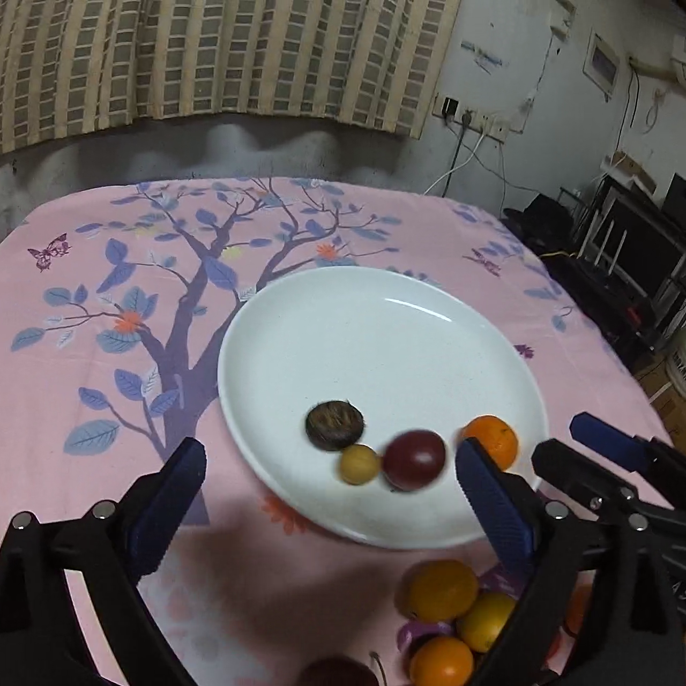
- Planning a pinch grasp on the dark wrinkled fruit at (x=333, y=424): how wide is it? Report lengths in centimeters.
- 3.6cm
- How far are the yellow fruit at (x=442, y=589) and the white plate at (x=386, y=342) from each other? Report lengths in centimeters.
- 20.4cm
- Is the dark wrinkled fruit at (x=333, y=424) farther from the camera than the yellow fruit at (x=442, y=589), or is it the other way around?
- The dark wrinkled fruit
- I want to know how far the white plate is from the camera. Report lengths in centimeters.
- 28.7cm
